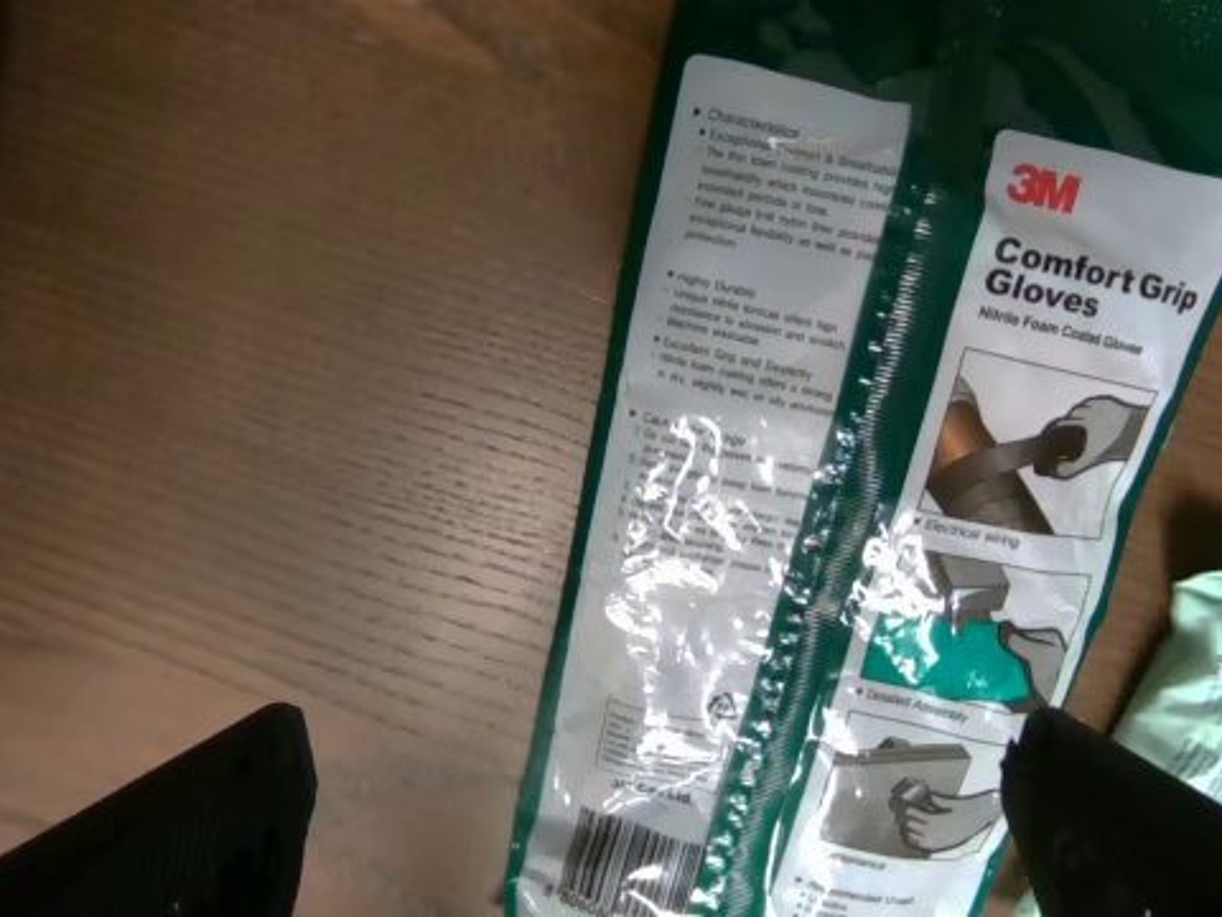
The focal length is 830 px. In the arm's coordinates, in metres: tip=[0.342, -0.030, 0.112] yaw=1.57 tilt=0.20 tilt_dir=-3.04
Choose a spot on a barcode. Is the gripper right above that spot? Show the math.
Barcode: at (632, 867)
Where the gripper would land: (658, 485)
Error right in the picture ≈ -0.006 m
Error up in the picture ≈ -0.111 m
Picture right, in the arm's axes = (cos(yaw), sin(yaw)) = (cos(1.57), sin(1.57)) = (0.001, 1.000)
Picture up, in the arm's axes = (-sin(yaw), cos(yaw)) = (-1.000, 0.001)
Move = error right × picture right + error up × picture up = -0.006 × (0.001, 1.000) + (-0.111) × (-1.000, 0.001) = (0.111, -0.006) m
Target = tip + move = (0.342, -0.030) + (0.111, -0.006) = (0.453, -0.036) m
Length of the move = √(0.111² + (-0.006)²) = 0.111 m
Lined up (within 0.02 m)? 0.111 ≥ 0.02, so no
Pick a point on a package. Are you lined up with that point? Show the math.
Package: at (961, 179)
Where the gripper would land: (658, 485)
Error right in the picture ≈ 0.064 m
Error up in the picture ≈ 0.071 m
Picture right, in the arm's axes = (cos(yaw), sin(yaw)) = (cos(1.57), sin(1.57)) = (0.001, 1.000)
Picture up, in the arm's axes = (-sin(yaw), cos(yaw)) = (-1.000, 0.001)
Move = error right × picture right + error up × picture up = 0.064 × (0.001, 1.000) + 0.071 × (-1.000, 0.001) = (-0.071, 0.064) m
Target = tip + move = (0.342, -0.030) + (-0.071, 0.064) = (0.271, 0.034) m
Length of the move = √((-0.071)² + 0.064²) = 0.096 m
Lined up (within 0.02 m)? 0.096 ≥ 0.02, so no
